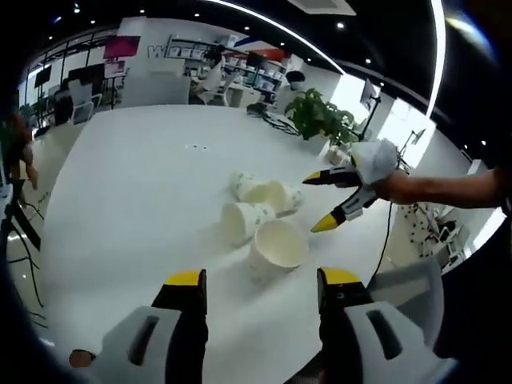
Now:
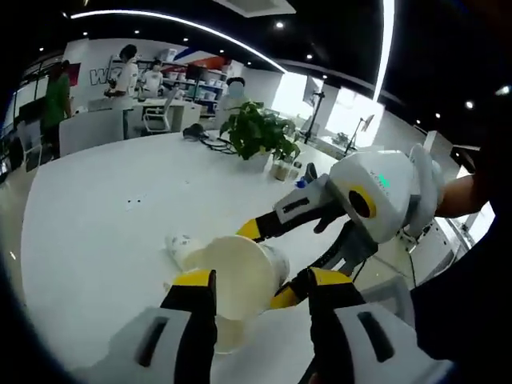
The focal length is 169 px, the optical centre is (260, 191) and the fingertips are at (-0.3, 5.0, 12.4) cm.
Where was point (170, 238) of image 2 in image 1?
[236, 175]
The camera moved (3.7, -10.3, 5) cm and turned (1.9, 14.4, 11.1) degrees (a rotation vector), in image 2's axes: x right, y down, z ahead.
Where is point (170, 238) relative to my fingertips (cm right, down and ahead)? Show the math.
In image 1: (236, 175)
Lens distortion: too large to triangulate
Estimated depth ≈ 30.7 cm
Right of the camera ≈ -18.9 cm
Down from the camera ≈ 10.0 cm
Offset = (right, down, depth) − fingertips = (-18.9, 10.0, 30.7) − (-0.3, 5.0, 12.4) = (-18.6, 5.0, 18.3) cm
Between the fingers? no
